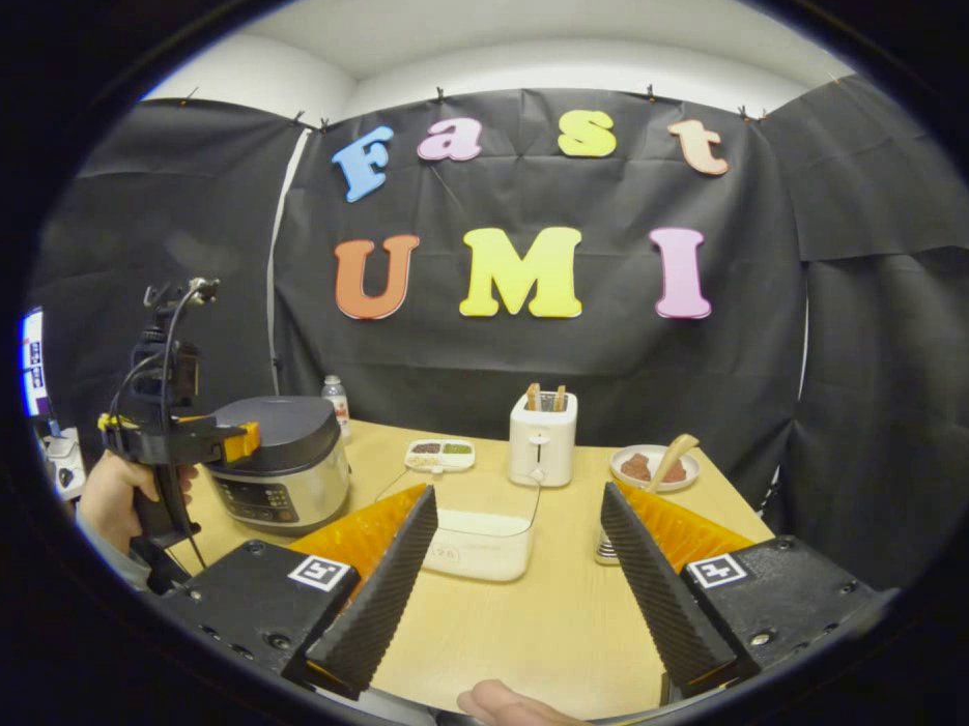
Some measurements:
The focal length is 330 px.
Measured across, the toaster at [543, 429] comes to 12.3 cm.
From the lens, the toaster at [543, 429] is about 59.9 cm away.
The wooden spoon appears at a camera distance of 41.7 cm.
